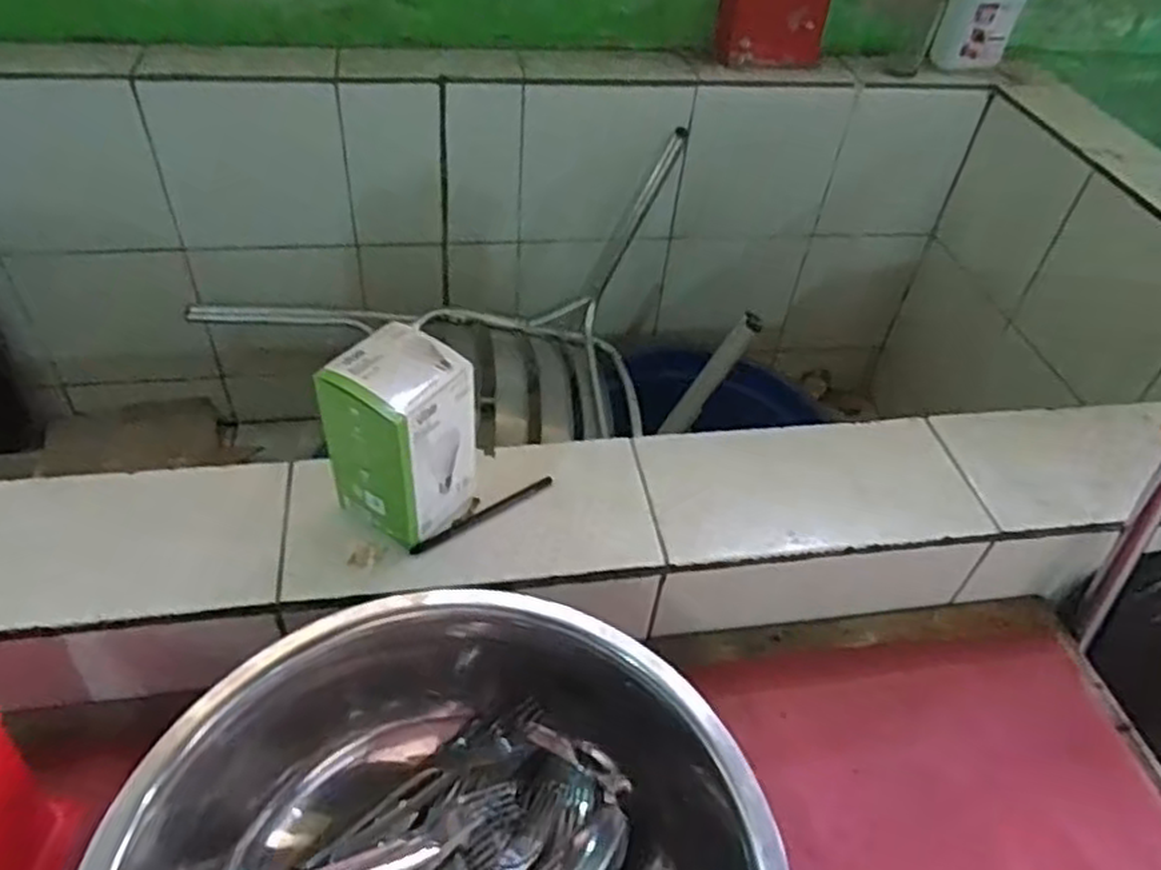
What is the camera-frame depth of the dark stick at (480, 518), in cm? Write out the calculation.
Edge pixels: (409, 553), (552, 478)
Actual span across the view ≈ 13.5 cm
Apparent span = √((552 - 409)² + (553 - 478)²) = 161 px
Focal length ≈ 810 px
Depth = focal length × actual span / apparent span = 810 × 13.5 / 161 = 67.9 cm
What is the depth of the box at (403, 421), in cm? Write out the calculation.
Edge pixels: (405, 323), (406, 549)
Actual span across the view ≈ 17.6 cm
Apparent span = √((406 - 405)² + (549 - 323)²) = 226 px
Depth = focal length × actual span / apparent span = 810 × 17.6 / 226 = 63.1 cm
